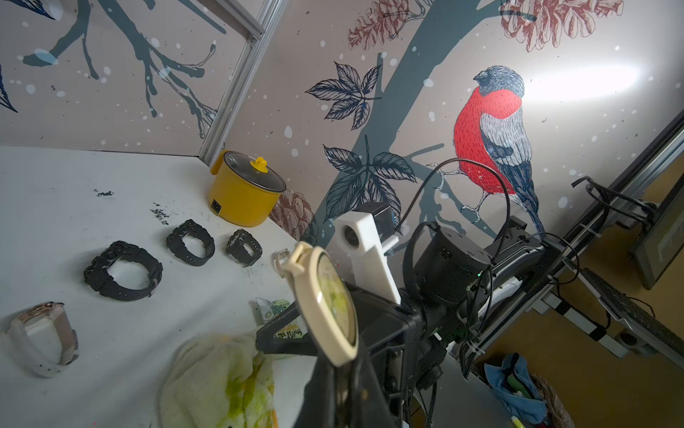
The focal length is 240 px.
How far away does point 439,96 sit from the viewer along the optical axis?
24.07 inches

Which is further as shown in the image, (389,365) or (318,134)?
(318,134)

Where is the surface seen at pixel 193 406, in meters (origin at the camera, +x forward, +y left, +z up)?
(0.247, 0.151, -0.190)

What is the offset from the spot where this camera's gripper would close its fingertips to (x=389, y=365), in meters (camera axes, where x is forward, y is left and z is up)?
(0.080, -0.036, -0.057)

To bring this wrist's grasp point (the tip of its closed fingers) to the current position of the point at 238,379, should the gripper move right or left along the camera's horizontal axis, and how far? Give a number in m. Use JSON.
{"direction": "left", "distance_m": 0.124}

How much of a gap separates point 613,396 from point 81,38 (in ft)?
4.868

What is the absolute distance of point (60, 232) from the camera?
34.4 centimetres

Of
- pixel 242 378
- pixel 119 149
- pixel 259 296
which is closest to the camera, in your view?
pixel 242 378

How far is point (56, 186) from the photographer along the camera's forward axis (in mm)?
399

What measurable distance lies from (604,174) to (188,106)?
3.630 feet

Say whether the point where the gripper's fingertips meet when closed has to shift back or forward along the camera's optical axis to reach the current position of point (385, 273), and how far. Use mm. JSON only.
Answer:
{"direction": "forward", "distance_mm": 118}

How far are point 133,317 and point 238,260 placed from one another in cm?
19.6

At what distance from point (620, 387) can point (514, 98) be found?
2.623ft

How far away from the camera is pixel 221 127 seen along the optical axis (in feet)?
2.667

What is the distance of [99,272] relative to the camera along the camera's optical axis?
30.0 centimetres

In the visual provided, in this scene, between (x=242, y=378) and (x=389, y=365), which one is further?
(x=242, y=378)

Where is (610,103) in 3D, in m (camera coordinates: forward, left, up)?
(0.552, -0.623, 0.228)

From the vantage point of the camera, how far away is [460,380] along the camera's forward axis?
0.641m

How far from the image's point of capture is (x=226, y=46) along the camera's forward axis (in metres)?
0.686

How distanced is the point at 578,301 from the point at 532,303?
0.108 meters

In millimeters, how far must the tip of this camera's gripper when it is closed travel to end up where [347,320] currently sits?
20

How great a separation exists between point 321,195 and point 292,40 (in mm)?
442

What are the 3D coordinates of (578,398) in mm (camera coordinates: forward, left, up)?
(692, -688, -513)

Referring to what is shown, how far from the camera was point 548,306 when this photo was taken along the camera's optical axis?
2.072 ft

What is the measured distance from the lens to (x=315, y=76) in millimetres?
701

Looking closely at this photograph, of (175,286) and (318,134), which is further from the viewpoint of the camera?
(318,134)

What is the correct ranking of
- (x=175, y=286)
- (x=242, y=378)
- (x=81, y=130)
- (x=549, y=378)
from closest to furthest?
(x=242, y=378)
(x=175, y=286)
(x=81, y=130)
(x=549, y=378)
